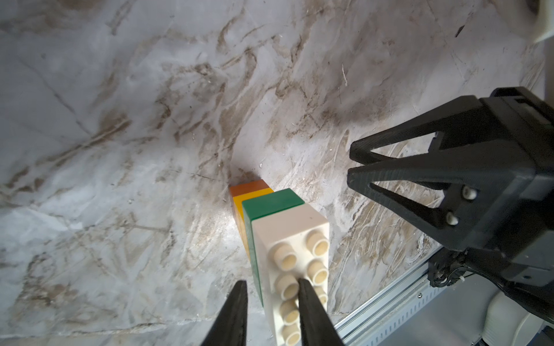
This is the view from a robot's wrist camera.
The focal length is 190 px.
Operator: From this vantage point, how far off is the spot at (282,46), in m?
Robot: It's roughly 0.154 meters from the lens.
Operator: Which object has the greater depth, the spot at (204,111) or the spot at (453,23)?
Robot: Probably the spot at (453,23).
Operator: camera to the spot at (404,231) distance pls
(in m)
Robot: About 0.292 meters from the camera.
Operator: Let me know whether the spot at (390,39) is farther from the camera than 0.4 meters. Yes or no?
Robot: no
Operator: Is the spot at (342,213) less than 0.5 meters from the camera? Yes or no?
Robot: yes
